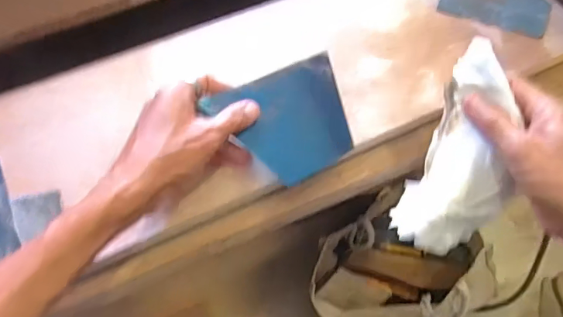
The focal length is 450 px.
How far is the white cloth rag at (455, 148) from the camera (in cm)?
38.8
